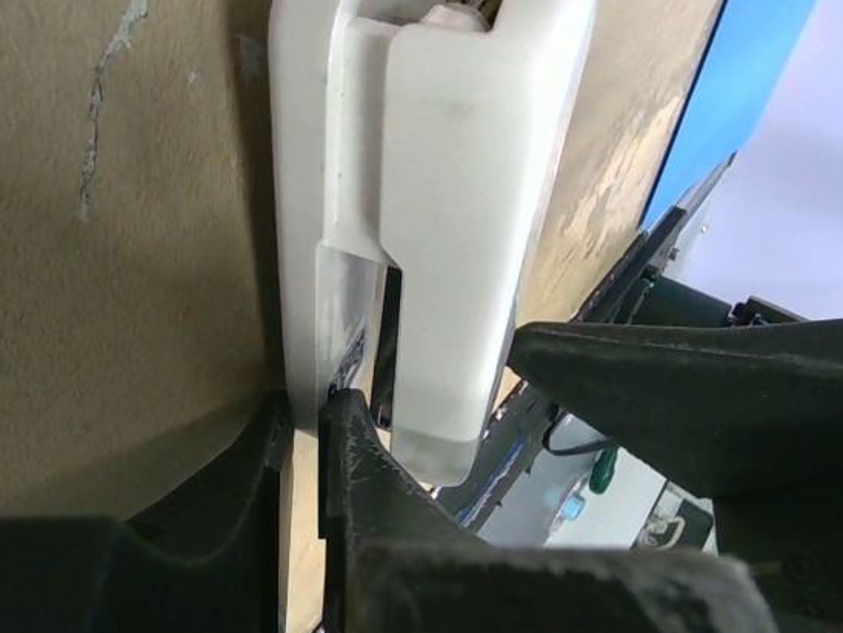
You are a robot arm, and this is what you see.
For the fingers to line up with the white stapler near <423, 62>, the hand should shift 0.6 in to the right.
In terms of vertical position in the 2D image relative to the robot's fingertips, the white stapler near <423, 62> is further up.
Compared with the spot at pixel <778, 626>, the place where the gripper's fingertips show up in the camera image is higher.
